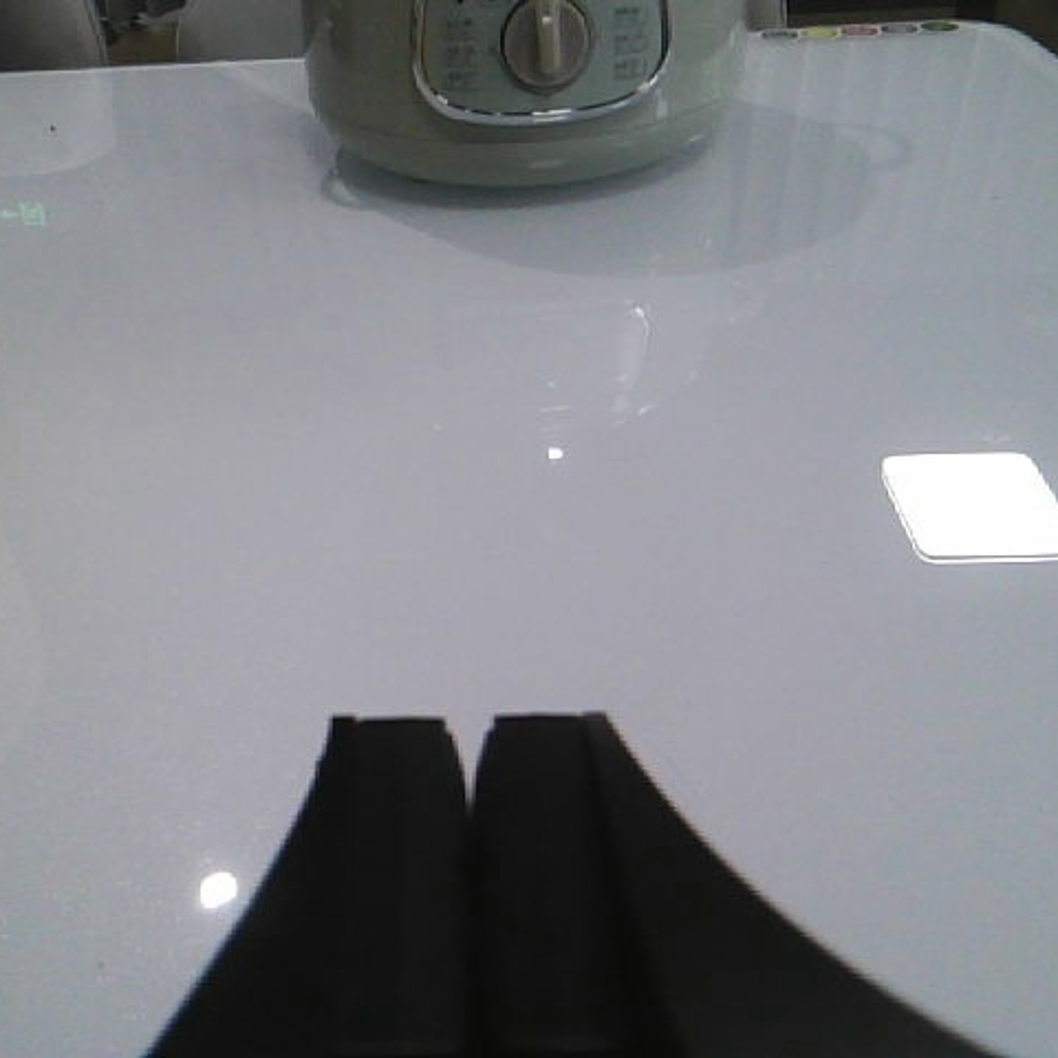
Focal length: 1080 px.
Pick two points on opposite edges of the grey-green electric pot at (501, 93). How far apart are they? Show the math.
Actual size ≈ 22.3 cm
Opposite edges: (311, 92), (730, 92)
Size in pixels = 730 − 311 = 419 px
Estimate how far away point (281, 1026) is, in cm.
7.0
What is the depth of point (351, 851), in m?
0.091
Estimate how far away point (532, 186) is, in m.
0.591
